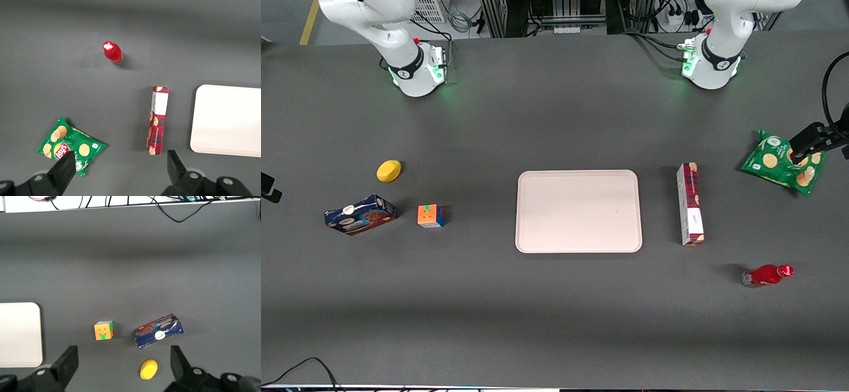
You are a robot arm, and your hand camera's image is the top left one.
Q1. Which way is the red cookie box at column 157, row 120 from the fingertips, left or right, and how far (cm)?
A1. Approximately 10.0 cm to the right.

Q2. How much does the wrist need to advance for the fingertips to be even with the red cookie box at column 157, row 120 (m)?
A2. 0.350 m in the pointing direction.

